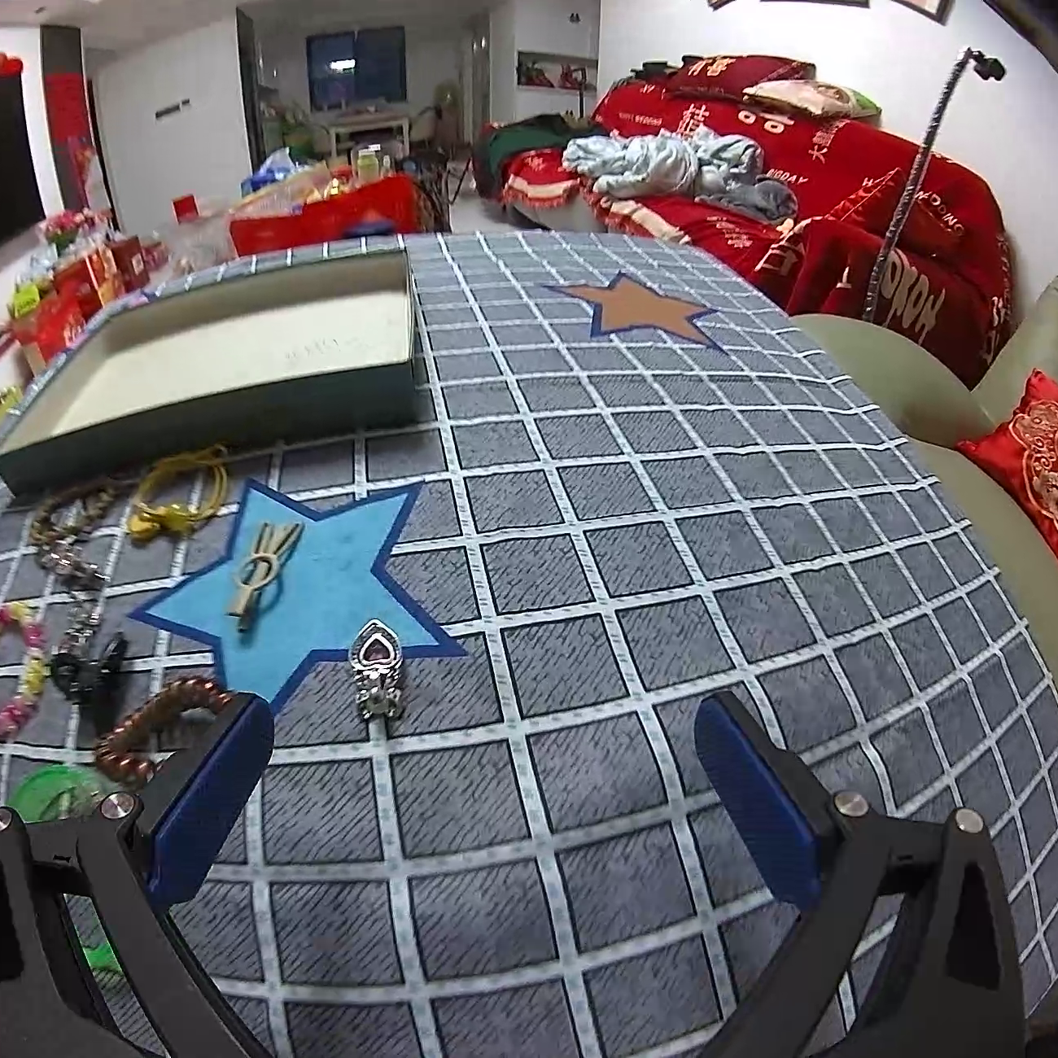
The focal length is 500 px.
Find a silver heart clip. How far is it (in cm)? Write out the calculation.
Pixel: (376, 668)
Endpoints: (351, 670), (403, 670)
Apparent span = 403 - 351 = 52 px
True span ≈ 1.7 cm
Depth = focal length * true span / apparent span = 500 * 1.7 / 52 = 16.3 cm
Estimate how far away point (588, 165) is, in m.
1.287
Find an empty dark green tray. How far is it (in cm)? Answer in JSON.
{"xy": [212, 408], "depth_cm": 21.8}
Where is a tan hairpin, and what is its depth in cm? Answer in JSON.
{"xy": [264, 566], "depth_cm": 18.7}
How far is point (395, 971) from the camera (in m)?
0.101
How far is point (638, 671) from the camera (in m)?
0.164
